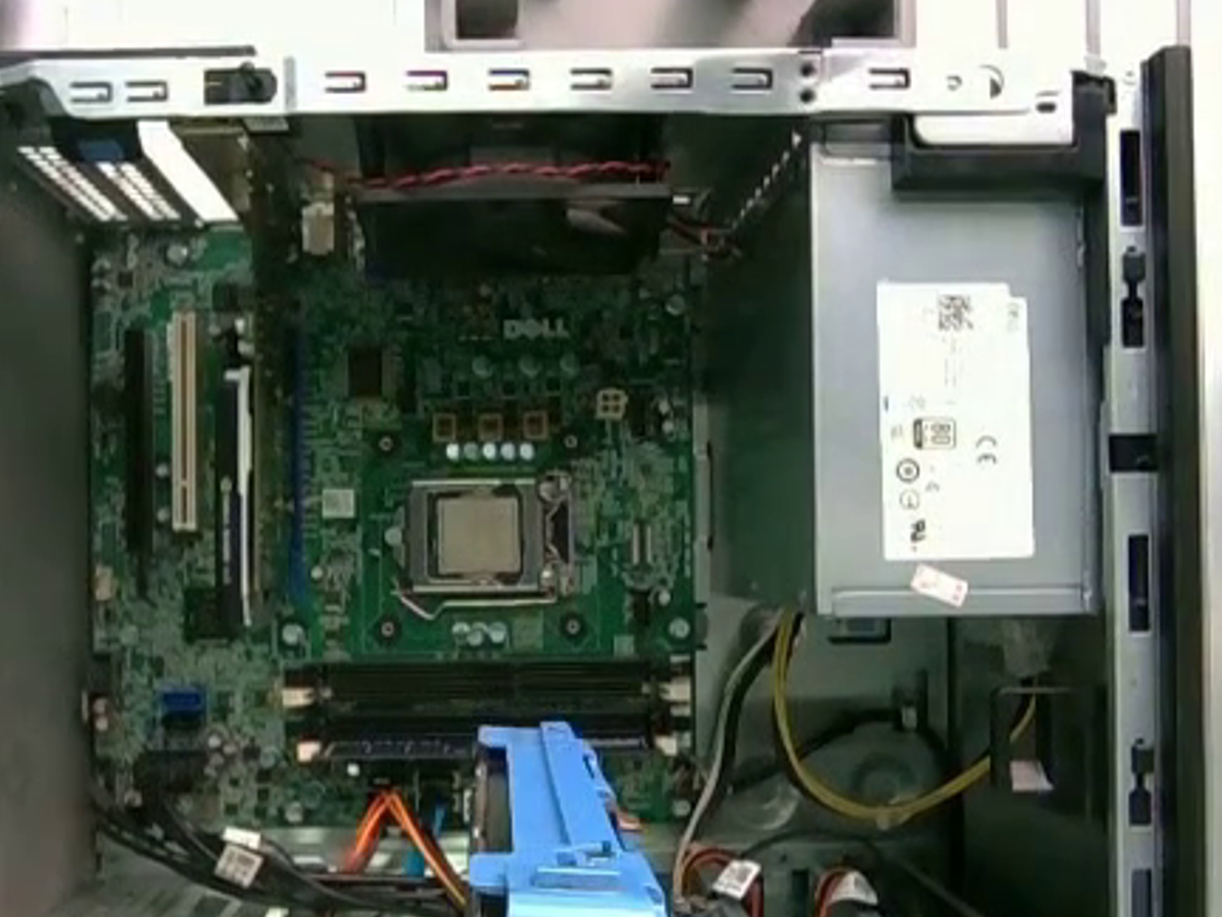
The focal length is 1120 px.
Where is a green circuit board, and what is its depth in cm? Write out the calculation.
Location: (465, 454)
Endpoints: (94, 529), (694, 529)
Size in pixels = 694 - 94 = 600 px
Actual size ≈ 24.2 cm
Depth = focal length × actual size / size in pixels = 1120 × 24.2 / 600 = 45.2 cm
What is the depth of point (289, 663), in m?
0.45
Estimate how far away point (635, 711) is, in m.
0.45
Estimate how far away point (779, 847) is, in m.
0.46
